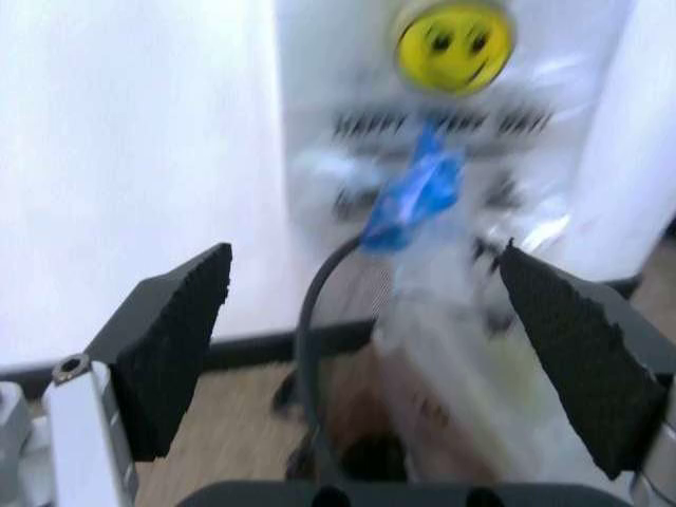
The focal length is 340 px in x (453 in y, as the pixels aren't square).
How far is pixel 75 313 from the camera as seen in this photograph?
1.323 ft

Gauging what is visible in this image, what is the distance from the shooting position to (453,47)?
309mm

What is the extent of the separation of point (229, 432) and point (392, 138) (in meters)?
0.353

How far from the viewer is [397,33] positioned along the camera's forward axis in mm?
300

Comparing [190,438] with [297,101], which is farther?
[190,438]

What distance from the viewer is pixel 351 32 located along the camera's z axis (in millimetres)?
291

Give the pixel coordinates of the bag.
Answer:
(444,317)

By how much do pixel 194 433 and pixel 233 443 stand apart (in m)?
0.055

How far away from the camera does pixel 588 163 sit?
1.534 ft

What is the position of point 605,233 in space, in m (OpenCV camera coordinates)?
(0.445, -0.027, 0.553)

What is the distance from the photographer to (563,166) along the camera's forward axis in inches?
14.73

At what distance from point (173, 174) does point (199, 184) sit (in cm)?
2.5

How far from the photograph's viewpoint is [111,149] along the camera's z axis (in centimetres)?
32.5

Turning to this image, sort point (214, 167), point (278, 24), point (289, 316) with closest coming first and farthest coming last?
point (278, 24) < point (214, 167) < point (289, 316)

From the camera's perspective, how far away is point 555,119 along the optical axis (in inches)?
13.71

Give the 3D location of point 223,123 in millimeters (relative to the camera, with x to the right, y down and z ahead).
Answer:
(-109, -98, 336)

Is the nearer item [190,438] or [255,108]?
[255,108]

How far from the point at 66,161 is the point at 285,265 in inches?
9.25
